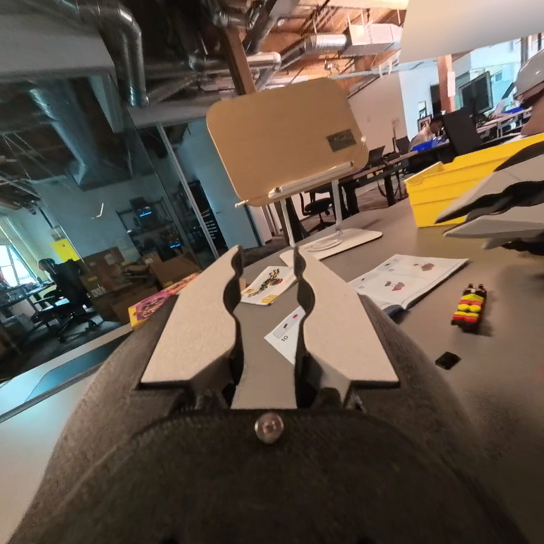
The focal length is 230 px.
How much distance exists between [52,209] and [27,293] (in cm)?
166.7

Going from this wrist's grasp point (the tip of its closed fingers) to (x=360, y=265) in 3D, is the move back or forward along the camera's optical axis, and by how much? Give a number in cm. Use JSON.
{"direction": "forward", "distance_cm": 25.3}

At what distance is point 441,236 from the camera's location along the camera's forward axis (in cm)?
40.7

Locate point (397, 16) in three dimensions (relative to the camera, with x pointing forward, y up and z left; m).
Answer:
(4.399, 4.918, -2.411)

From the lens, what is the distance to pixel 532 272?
0.799 ft

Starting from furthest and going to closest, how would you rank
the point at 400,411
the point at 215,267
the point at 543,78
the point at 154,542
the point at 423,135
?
the point at 423,135 > the point at 543,78 > the point at 215,267 > the point at 400,411 > the point at 154,542

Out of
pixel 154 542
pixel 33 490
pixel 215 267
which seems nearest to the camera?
pixel 154 542

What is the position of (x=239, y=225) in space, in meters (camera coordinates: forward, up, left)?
(4.686, 0.945, 0.666)

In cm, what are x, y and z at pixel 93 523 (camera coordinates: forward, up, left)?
(3.8, -4.2, 3.0)

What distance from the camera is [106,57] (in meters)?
2.08

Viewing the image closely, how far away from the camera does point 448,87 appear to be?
15.508ft

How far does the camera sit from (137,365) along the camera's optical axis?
67 mm

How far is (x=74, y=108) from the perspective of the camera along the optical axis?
3.15 meters

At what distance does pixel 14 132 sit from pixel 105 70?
7.092ft

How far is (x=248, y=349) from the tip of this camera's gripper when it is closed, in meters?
0.17

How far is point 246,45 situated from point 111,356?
165.46 inches

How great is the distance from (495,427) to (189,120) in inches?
180.43

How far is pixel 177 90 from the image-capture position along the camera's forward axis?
10.341 feet

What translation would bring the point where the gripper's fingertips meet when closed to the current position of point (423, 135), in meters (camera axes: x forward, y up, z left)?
(3.404, 2.111, -2.355)

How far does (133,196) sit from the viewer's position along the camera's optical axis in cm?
472.2

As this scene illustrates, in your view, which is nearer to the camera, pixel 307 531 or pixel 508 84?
pixel 307 531

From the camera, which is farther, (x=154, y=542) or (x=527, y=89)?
(x=527, y=89)

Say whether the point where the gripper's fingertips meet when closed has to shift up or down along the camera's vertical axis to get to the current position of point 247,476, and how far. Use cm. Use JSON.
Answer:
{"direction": "down", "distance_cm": 5.4}

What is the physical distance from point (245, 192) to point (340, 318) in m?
0.44

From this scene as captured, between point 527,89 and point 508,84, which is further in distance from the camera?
point 508,84

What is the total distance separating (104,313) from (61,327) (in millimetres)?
738

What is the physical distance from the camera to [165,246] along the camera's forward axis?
4.83 meters
